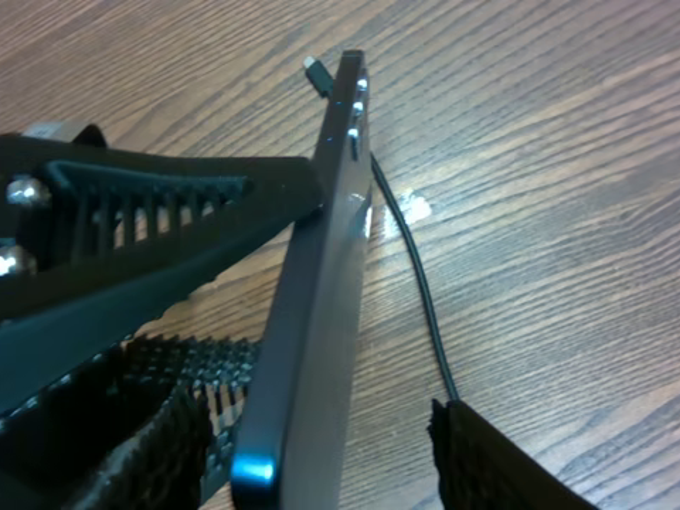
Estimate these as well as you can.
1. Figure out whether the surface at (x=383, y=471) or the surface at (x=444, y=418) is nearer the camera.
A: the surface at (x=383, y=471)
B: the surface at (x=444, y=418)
B
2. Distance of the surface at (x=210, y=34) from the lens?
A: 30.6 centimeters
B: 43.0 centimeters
A
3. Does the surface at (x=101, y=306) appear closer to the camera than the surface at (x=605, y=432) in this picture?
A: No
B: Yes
B
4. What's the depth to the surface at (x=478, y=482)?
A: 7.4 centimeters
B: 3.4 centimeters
A
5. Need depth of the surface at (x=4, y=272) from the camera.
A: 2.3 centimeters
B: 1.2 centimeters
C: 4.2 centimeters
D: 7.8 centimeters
D
